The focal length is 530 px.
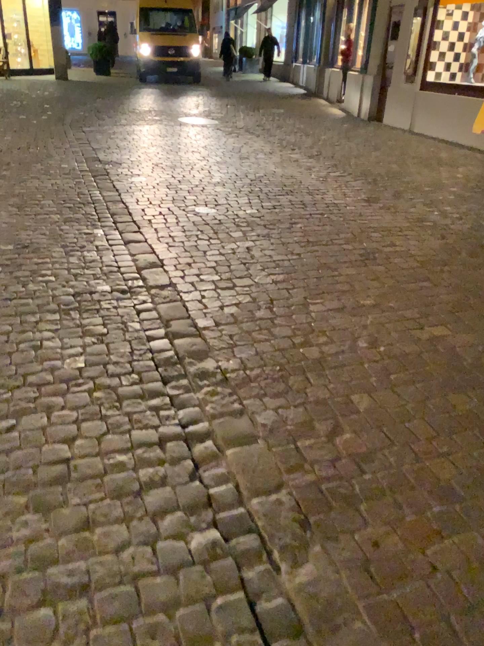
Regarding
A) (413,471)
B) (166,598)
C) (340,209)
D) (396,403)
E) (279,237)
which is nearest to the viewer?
(166,598)

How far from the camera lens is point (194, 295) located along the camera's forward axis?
3027mm

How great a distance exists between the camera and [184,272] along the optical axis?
3.32 meters

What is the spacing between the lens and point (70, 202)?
15.0 ft

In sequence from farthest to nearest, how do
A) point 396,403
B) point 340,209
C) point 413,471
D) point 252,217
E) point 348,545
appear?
point 340,209 → point 252,217 → point 396,403 → point 413,471 → point 348,545

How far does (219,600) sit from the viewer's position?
1378 millimetres

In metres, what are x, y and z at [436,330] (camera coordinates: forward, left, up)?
(2.75, -1.01, -0.08)

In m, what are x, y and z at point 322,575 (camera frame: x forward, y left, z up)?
(1.46, -0.22, -0.71)

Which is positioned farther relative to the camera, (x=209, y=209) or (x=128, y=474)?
(x=209, y=209)

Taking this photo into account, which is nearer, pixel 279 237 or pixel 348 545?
pixel 348 545

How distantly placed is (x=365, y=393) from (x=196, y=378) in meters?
0.72

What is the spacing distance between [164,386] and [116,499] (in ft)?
2.11

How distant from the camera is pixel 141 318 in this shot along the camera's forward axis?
2.75 m

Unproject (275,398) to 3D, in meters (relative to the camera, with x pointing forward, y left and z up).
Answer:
(2.19, -0.14, -0.34)

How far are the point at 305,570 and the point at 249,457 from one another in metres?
0.47

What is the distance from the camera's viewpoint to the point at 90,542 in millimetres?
1501

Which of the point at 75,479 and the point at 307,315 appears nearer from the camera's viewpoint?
the point at 75,479

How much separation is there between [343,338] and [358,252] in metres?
1.32

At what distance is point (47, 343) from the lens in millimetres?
2465

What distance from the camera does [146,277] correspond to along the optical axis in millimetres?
3221

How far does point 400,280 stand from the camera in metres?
3.36

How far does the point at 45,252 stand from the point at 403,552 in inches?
113

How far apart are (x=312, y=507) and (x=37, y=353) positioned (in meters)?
1.40
